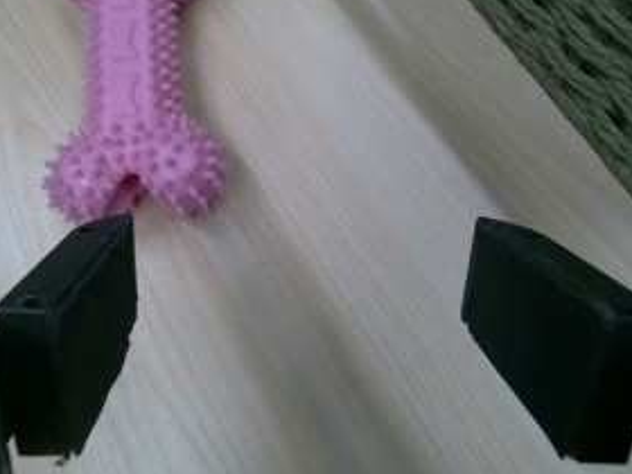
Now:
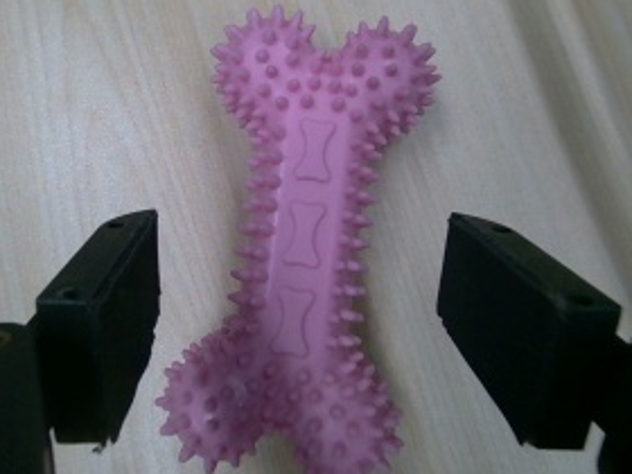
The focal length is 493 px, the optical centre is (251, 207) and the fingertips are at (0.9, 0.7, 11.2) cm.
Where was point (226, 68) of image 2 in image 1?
out of view
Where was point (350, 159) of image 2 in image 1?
out of view
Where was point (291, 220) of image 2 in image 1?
[112, 35]
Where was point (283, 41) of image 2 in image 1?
out of view
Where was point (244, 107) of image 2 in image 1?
out of view
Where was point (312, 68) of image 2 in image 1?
out of view
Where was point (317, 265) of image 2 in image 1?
[135, 56]
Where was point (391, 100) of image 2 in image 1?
out of view
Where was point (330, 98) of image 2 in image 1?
out of view
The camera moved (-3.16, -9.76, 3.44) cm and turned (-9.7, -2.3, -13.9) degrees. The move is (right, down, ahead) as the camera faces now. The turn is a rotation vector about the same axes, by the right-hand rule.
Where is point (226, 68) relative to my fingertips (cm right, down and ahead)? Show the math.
Same point in image 1: out of view, so can't triangulate
Depth ≈ 12.8 cm
Right of the camera = (x - centre x) × depth / focal length = (226 - 251) × 12.8 / 493 = -0.6 cm
Down from the camera = (y - centre y) × depth / focal length = (68 - 207) × 12.8 / 493 = -3.6 cm
Offset = (right, down, depth) - fingertips = (-0.6, -3.6, 12.8) - (0.9, 0.7, 11.2) = (-1.5, -4.3, 1.6) cm
If I closed now, would that point be between the fingertips? no
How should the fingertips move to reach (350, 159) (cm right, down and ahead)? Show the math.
Same point in image 1: out of view, so can't triangulate
Depth ≈ 12.3 cm
Right of the camera = (x - centre x) × depth / focal length = (350 - 251) × 12.3 / 493 = 2.5 cm
Down from the camera = (y - centre y) × depth / focal length = (159 - 207) × 12.3 / 493 = -1.2 cm
Offset = (right, down, depth) - fingertips = (2.5, -1.2, 12.3) - (0.9, 0.7, 11.2) = (1.6, -1.9, 1.1) cm
If I closed now, would that point be between the fingertips? no
